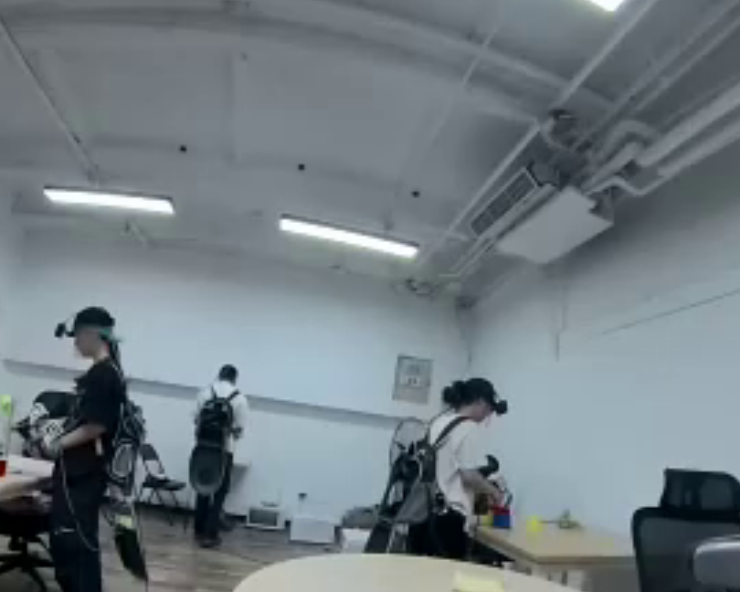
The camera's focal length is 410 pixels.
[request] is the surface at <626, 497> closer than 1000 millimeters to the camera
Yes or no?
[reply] no
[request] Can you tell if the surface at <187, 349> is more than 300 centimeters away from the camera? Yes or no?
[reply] yes
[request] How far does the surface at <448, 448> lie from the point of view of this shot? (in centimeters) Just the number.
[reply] 180.3
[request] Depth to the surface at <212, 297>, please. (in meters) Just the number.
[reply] 4.532
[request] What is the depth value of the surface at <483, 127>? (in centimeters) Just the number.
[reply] 299.5
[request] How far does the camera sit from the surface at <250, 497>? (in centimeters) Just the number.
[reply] 394.3
